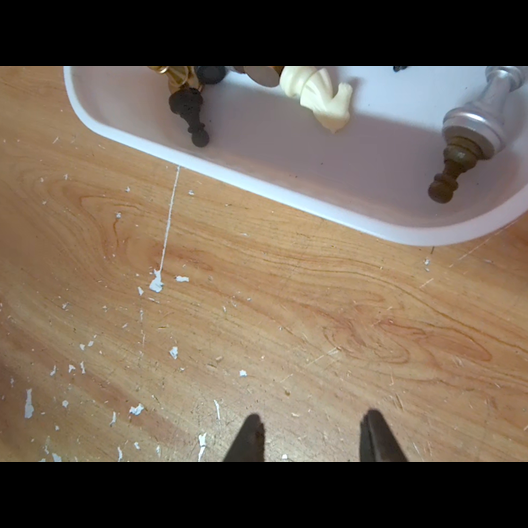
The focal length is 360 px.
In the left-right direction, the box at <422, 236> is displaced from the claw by 3.6cm right.
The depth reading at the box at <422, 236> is 12.3cm.
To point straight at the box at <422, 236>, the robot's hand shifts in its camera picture up.
